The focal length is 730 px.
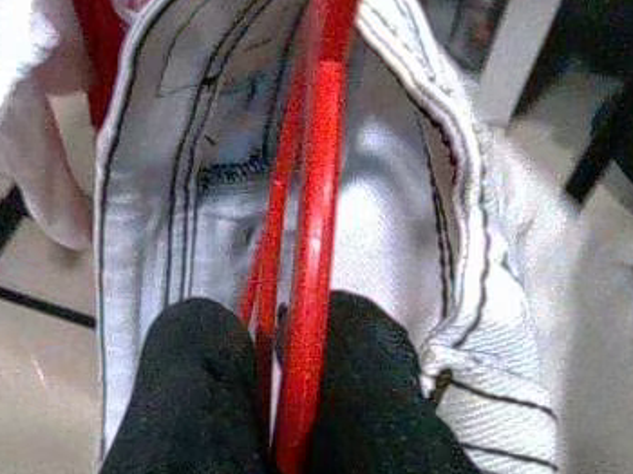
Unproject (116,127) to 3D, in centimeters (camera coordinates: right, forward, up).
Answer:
(-4.0, 14.5, 2.2)

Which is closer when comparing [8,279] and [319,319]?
[319,319]

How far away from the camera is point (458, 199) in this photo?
0.323 ft

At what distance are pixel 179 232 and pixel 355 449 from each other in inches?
4.22

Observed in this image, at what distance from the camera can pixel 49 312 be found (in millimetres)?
875

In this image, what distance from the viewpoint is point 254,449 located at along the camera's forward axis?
65mm

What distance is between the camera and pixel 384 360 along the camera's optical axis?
7.3 cm

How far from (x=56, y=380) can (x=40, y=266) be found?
164 mm

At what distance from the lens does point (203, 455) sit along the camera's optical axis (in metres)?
0.061

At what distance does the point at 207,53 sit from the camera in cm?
13.9

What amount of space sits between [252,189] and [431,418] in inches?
4.18

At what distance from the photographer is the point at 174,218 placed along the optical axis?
162 mm

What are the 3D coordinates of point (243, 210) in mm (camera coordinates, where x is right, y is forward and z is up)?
(-17, 170, 6)

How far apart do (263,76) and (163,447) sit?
98mm

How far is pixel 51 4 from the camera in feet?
1.464

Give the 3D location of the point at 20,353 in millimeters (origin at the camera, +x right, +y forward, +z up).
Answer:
(-357, 838, -140)

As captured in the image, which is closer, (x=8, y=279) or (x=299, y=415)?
(x=299, y=415)

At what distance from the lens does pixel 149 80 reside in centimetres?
14.1

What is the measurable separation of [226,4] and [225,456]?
0.295 feet

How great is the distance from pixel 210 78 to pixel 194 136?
1.5 centimetres
